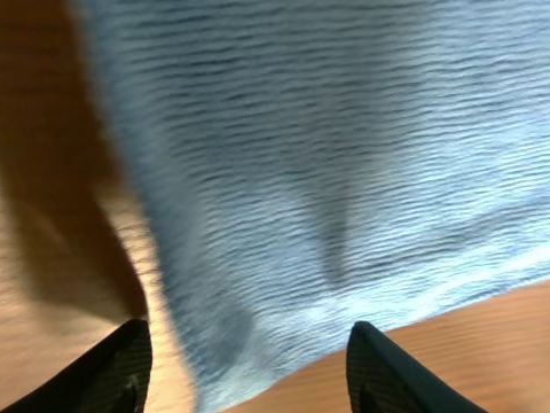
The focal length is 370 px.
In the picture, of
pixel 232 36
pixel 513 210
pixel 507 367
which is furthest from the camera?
pixel 507 367

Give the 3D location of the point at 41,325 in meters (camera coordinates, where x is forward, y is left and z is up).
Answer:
(0.085, 0.056, -0.029)

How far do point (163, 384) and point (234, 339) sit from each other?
26mm

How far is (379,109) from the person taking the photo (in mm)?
91

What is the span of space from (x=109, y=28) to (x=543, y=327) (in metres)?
0.210

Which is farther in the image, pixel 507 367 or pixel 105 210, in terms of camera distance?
pixel 507 367

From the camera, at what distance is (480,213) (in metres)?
0.122

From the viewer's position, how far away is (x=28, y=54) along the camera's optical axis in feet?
0.197

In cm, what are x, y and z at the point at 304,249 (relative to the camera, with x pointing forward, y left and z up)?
(10.4, -0.8, -1.2)

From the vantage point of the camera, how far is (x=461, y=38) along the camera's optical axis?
8.9 centimetres

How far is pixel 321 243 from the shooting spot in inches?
4.13

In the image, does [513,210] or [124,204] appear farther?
[513,210]

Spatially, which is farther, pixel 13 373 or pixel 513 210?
pixel 513 210

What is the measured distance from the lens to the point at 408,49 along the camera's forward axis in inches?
3.39

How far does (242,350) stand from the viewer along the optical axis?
0.376ft

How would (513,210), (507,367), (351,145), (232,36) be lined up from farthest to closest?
(507,367) > (513,210) > (351,145) > (232,36)

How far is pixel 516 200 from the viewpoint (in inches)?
4.89

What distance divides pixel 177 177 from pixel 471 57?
0.076 metres

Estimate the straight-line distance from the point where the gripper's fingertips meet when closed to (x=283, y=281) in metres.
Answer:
0.020

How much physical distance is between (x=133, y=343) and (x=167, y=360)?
0.029m

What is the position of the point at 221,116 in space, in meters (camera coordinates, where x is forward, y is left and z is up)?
(0.077, 0.011, 0.019)

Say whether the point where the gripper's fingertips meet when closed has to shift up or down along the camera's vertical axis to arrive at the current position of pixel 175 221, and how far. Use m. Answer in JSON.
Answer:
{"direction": "up", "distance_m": 0.030}

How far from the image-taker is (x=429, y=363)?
159 millimetres

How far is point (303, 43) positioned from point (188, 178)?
3.7cm

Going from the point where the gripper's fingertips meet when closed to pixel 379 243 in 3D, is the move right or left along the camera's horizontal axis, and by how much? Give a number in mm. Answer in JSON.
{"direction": "right", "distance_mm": 39}

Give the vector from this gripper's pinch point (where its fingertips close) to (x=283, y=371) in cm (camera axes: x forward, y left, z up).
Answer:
(3.2, -1.1, -2.2)
